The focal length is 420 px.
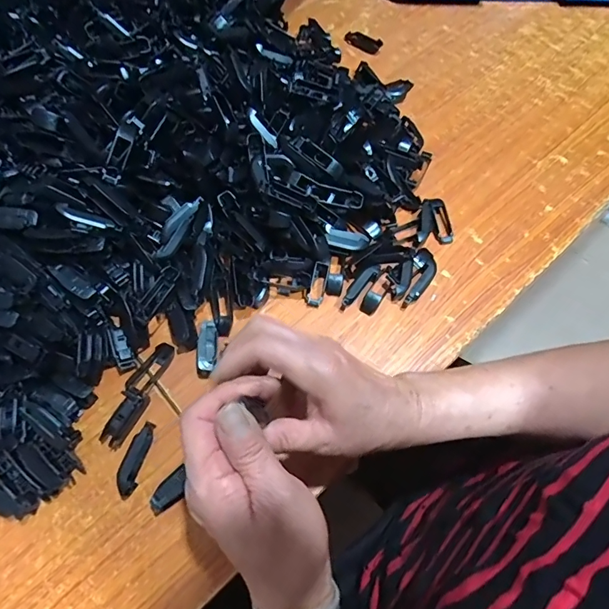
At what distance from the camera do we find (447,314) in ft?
1.312

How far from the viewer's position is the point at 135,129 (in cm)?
38.1

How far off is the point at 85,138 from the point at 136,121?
4.7 centimetres

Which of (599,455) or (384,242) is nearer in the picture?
(599,455)

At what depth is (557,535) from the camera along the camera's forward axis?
230 mm

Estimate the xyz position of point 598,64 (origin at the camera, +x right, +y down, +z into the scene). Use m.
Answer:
(0.378, -0.310, 0.544)

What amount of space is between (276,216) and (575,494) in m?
0.301

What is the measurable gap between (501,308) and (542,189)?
0.161 m

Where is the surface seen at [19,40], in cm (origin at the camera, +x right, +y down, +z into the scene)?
(-28.4, -26.2, 41.9)

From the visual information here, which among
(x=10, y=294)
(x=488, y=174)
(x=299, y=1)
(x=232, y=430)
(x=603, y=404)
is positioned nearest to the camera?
(x=232, y=430)

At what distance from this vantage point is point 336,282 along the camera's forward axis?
0.411 m

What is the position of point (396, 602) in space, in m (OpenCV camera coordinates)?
(0.075, 0.243, 0.344)

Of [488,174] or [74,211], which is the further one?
[488,174]

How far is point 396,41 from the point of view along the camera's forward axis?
0.576m

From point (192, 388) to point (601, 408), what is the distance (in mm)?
318

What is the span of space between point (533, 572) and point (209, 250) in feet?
1.113

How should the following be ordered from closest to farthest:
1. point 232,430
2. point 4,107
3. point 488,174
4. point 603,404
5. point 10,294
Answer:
point 232,430, point 603,404, point 10,294, point 4,107, point 488,174

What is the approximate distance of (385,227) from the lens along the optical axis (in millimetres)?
426

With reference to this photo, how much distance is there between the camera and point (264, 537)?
0.714ft

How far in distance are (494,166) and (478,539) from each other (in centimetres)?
37.7

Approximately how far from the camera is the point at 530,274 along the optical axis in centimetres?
41.8

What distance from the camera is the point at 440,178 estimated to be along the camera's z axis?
468 millimetres

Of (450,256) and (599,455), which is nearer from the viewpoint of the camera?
(599,455)
